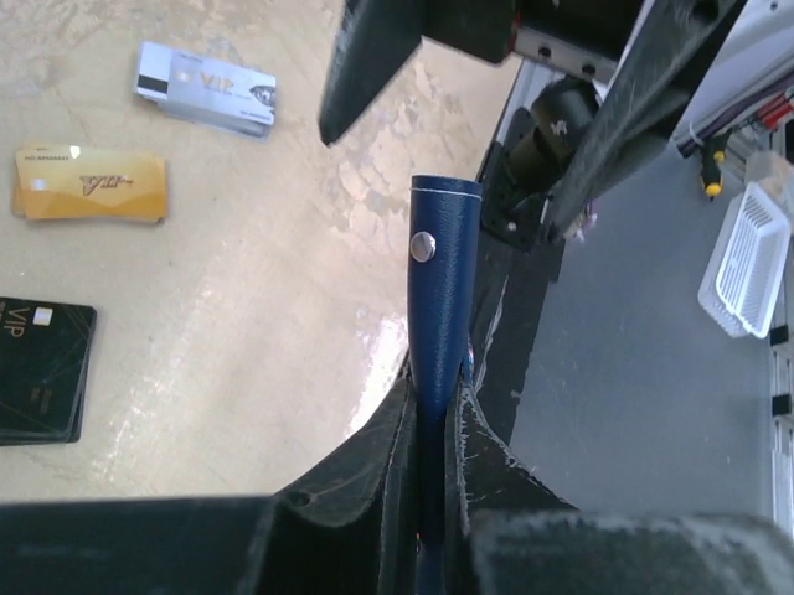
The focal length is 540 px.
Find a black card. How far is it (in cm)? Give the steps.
Position in the image: (22, 402)
Endpoints: (13, 440), (37, 302)
Span in the image = √((37 − 13)² + (440 − 302)²) = 140 px
Real span ≈ 8.8 cm
Distance = focal length × real span ÷ span in the image = 540 × 8.8 ÷ 140 = 33.9 cm
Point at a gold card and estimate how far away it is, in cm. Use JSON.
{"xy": [77, 180], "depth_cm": 38.5}
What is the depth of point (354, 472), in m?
0.082
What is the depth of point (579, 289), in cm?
61.8
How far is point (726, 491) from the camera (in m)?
0.627
